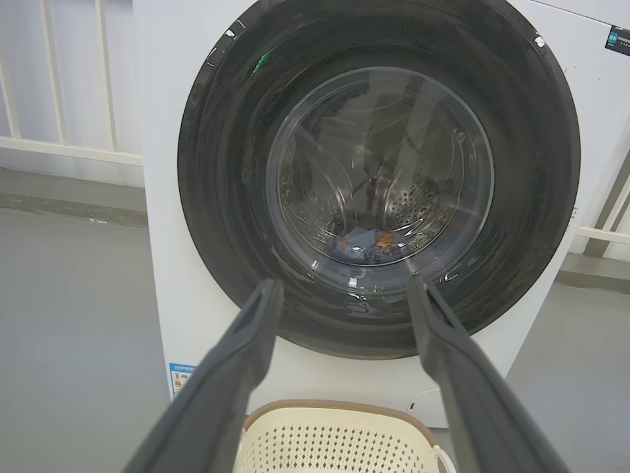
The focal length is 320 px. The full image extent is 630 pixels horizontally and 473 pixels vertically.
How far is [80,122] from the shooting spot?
105.7cm

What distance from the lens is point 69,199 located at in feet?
3.653

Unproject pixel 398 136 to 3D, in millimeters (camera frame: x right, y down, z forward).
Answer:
(106, -127, 394)

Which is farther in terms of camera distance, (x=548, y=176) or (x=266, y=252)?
(x=266, y=252)

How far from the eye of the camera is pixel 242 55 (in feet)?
1.027

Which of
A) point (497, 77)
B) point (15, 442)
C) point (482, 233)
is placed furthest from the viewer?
point (15, 442)

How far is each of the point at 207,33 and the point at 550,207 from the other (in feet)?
1.395

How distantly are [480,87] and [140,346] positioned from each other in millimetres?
805

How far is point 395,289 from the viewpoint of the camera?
0.458 metres

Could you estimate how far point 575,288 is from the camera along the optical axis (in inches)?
45.12

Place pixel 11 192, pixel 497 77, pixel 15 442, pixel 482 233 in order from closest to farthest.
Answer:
pixel 497 77 < pixel 482 233 < pixel 15 442 < pixel 11 192

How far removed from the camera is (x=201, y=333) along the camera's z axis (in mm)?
514

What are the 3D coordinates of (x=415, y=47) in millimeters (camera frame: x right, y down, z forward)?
(101, -192, 307)

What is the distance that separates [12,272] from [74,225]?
0.294 metres

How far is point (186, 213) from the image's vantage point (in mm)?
396

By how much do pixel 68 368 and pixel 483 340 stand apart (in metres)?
0.780

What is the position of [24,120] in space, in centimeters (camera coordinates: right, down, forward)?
(-92.3, -36.9, 106.8)

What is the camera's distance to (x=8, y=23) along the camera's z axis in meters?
0.930

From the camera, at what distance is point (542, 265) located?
0.377 meters

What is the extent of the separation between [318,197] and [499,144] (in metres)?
0.237

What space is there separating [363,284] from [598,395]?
0.709 m

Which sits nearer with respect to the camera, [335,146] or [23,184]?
[335,146]
